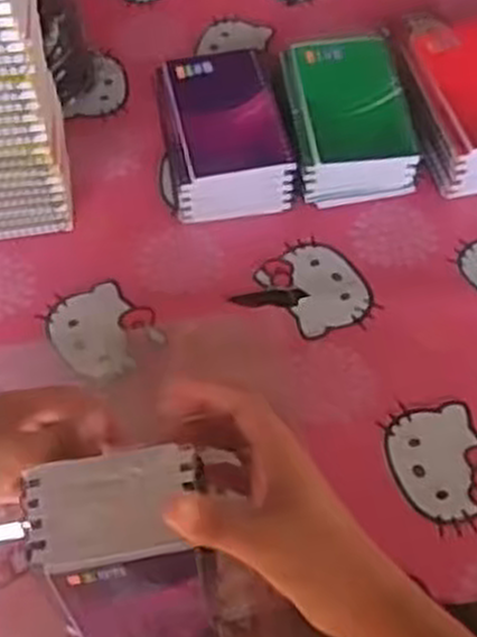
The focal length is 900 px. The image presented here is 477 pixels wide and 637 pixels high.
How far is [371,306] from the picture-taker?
0.691m

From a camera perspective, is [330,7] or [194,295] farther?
[330,7]

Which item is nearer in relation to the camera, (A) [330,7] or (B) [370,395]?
(B) [370,395]

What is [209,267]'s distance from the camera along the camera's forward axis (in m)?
0.701

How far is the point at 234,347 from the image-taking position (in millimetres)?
667

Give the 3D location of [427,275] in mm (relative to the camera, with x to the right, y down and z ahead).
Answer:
(147, -35, 707)

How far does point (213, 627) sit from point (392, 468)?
15.7 centimetres

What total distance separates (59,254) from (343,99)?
0.851 feet

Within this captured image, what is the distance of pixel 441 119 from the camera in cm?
72.1

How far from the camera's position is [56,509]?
0.475 meters

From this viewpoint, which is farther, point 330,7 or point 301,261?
point 330,7

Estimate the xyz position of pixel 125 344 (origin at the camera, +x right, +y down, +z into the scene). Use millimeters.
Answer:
(-83, 18, 672)

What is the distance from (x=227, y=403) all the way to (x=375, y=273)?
257 mm

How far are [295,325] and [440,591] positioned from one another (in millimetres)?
205

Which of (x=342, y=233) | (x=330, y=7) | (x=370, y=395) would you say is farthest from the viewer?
(x=330, y=7)

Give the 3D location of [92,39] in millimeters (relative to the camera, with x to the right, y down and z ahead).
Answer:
(-140, -266, 838)

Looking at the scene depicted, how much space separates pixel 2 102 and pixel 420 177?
0.346 meters

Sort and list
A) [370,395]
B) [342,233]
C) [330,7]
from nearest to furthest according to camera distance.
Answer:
[370,395] < [342,233] < [330,7]

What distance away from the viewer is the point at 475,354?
26.45 inches

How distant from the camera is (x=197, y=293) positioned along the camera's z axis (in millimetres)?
690

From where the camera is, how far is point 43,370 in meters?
0.662

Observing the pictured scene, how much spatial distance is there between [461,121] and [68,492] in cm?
43.3

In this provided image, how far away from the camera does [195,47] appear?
0.838 metres
